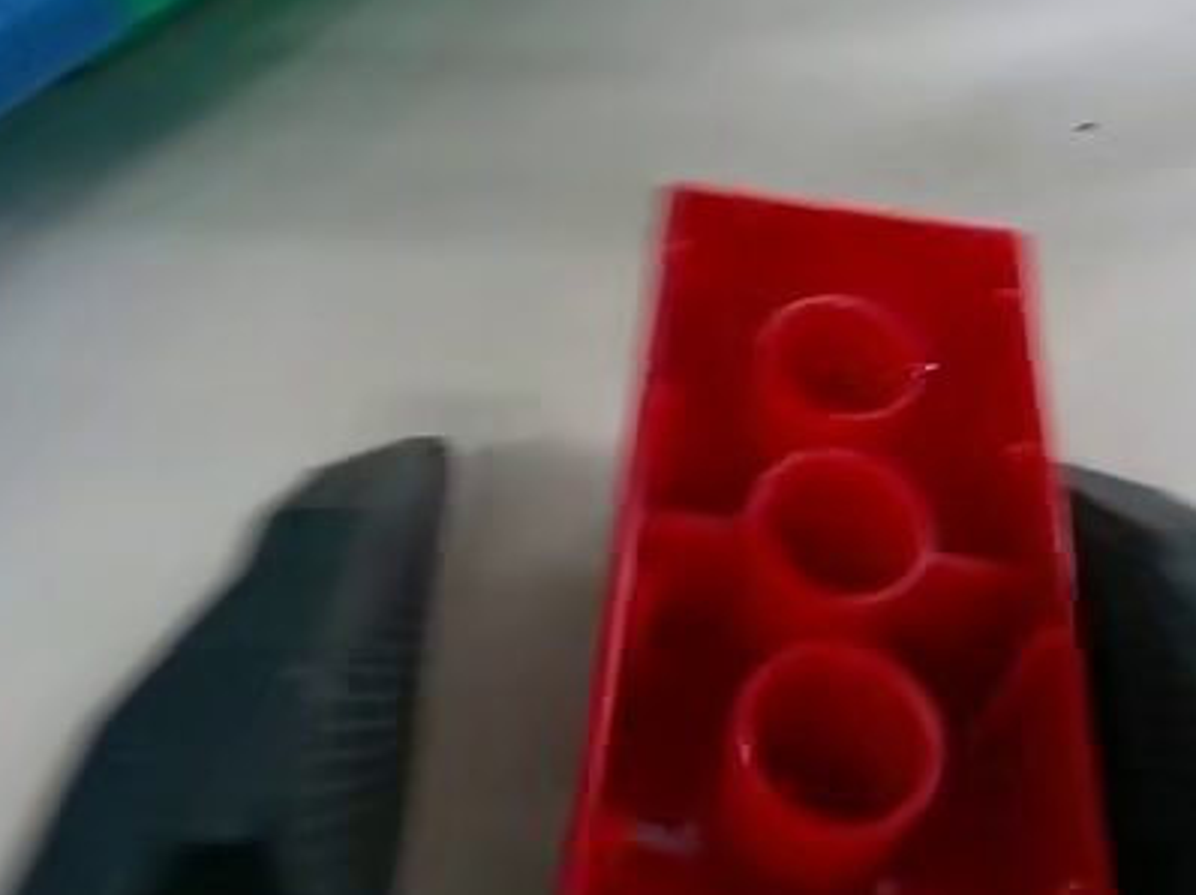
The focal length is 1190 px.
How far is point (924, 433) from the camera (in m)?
0.09
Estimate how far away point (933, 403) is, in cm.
9.4
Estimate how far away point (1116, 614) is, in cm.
8.1
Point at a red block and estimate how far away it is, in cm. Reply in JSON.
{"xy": [839, 785], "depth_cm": 8.0}
